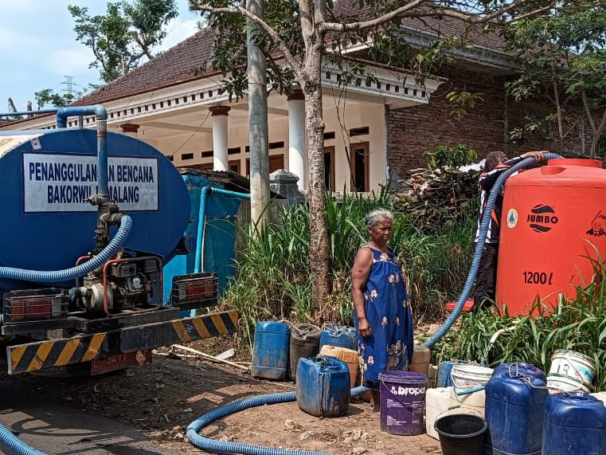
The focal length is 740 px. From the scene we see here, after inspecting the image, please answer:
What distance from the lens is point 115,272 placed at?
5.48m

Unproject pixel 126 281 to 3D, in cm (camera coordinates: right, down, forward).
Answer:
(-136, 42, 567)

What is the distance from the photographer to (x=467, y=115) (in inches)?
656

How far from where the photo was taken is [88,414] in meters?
6.03

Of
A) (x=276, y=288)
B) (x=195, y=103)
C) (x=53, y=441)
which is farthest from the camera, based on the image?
(x=195, y=103)

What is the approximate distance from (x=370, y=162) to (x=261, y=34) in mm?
6961

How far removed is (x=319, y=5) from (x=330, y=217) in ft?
7.48

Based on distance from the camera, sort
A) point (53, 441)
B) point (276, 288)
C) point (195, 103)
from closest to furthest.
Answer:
point (53, 441)
point (276, 288)
point (195, 103)

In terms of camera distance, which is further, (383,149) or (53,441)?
(383,149)

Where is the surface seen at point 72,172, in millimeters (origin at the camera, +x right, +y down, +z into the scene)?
(-1808, -431, 5738)

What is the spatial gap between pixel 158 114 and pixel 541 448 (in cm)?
1277

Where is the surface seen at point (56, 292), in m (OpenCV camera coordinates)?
(-1.77, 0.46, 5.29)

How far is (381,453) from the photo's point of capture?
518 cm

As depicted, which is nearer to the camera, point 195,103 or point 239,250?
point 239,250

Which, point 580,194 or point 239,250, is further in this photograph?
point 239,250

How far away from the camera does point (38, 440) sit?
530 cm

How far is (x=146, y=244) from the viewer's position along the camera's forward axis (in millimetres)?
6392

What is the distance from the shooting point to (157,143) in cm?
2127

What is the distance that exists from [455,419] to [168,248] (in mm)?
2920

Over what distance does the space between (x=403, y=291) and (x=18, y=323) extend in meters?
2.88

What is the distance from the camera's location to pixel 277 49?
12.9 meters

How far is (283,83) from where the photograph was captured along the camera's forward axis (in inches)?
394

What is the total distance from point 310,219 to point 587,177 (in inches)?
111
